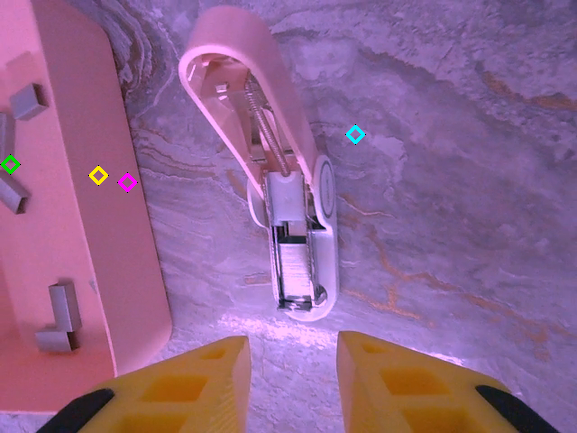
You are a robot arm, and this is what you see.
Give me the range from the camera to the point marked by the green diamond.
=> about 20.0 cm
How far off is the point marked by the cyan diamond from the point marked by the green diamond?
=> about 19.6 cm
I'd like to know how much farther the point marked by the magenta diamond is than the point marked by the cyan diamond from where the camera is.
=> about 2.4 cm
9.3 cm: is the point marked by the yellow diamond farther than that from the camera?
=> yes
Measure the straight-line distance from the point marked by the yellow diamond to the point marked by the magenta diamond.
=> about 1.9 cm
